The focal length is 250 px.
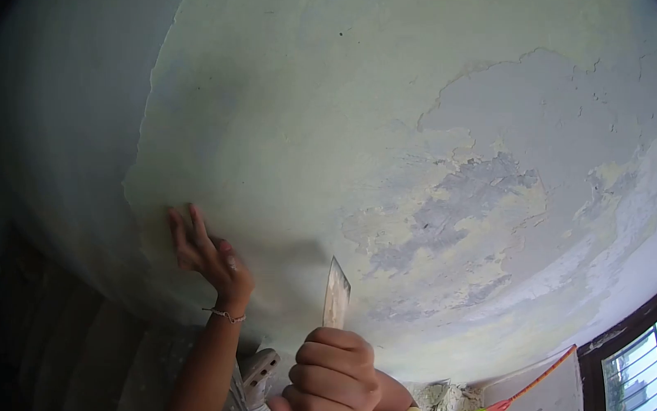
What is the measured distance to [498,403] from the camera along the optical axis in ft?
1.865

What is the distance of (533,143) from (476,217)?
0.099 meters

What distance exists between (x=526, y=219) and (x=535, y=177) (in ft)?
0.184

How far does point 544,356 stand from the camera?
0.579 m

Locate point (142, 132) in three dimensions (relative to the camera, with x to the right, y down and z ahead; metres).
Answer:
(-0.208, -0.086, 0.219)

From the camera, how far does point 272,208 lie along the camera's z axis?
10.60 inches

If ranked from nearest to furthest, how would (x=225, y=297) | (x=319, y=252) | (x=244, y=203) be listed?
1. (x=244, y=203)
2. (x=319, y=252)
3. (x=225, y=297)

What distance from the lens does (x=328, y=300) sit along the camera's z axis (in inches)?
8.58

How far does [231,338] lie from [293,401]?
0.790 feet

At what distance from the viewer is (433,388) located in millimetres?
714

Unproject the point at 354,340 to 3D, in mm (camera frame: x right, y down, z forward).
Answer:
(19, 103, 174)

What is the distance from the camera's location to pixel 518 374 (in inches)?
27.45

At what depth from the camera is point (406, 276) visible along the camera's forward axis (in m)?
0.307

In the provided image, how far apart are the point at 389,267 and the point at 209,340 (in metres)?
0.297

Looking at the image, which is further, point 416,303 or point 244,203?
point 416,303

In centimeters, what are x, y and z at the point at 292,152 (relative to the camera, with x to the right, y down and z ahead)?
(-3.2, -4.7, 22.0)

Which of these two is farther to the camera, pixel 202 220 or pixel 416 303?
pixel 416 303

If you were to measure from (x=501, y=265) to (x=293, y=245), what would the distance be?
0.273 metres

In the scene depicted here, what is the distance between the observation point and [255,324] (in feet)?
1.672

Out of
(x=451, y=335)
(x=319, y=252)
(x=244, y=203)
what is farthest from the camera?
(x=451, y=335)

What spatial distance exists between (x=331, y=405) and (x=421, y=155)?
7.91 inches

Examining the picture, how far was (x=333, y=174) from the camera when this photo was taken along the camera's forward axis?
0.229m
